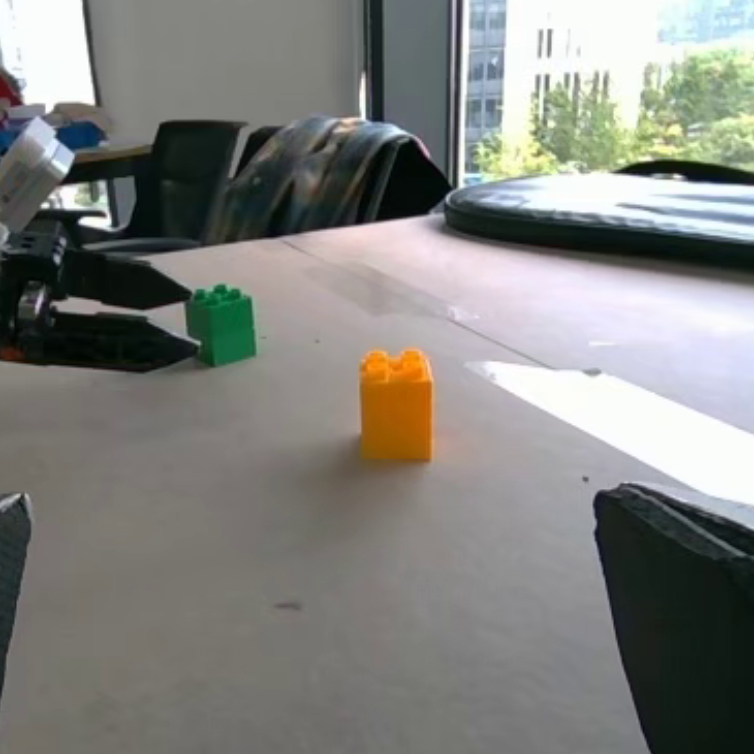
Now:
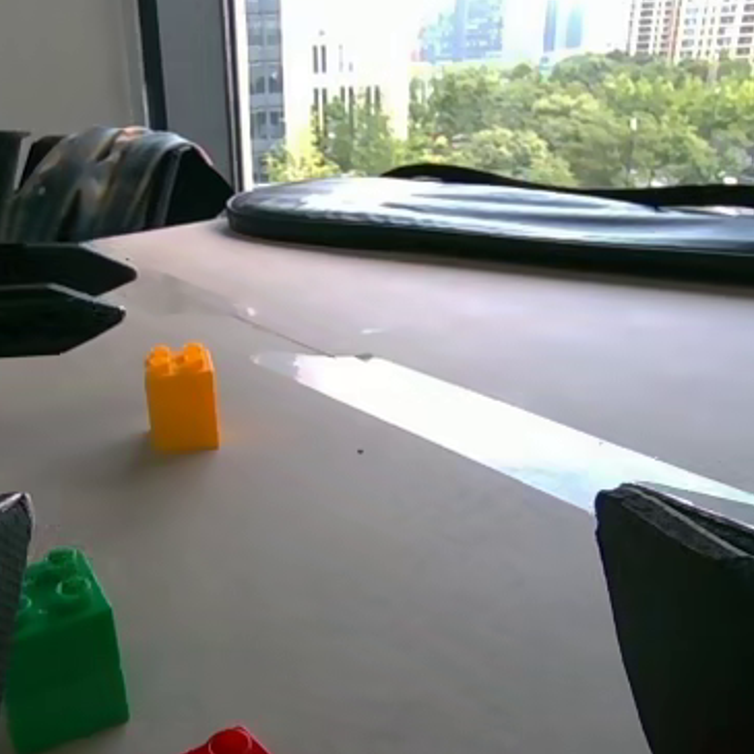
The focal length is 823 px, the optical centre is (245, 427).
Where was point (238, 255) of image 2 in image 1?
[456, 254]
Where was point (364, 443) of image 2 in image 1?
[592, 470]
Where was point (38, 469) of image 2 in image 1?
[245, 467]
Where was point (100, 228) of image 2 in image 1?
[310, 220]
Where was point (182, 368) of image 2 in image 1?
[400, 376]
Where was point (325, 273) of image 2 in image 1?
[549, 278]
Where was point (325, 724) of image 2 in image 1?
out of view
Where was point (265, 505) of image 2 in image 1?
[479, 529]
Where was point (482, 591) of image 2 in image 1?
hidden
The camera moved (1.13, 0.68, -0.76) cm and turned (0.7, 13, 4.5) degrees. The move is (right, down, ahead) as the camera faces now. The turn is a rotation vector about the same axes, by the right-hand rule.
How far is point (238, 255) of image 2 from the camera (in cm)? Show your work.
Same point in image 1: (456, 254)
Lens distortion: small
Corrected for the turn = (456, 254) rotated by (-0.7, -13, -4.5) degrees = (251, 261)
Disparity in x = 251 - 238 = 13 px
Pixels from centre = 251 - 245 = 6 px
Depth = (focal length * move right - pixels from centre * move ahead) / disparity = (823 * 1.13 - 6 * (-0.76)) / 13 = (929.99 - (-4.56)) / 13 = 934.55 / 13 = 71.9 cm
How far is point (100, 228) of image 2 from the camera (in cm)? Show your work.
Same point in image 1: (310, 220)
Lens distortion: small
Corrected for the turn = (310, 220) rotated by (-0.7, -13, -4.5) degrees = (106, 232)
Disparity in x = 106 - 100 = 6 px, too small to triangulate
Depth by eye: about 106.5 cm
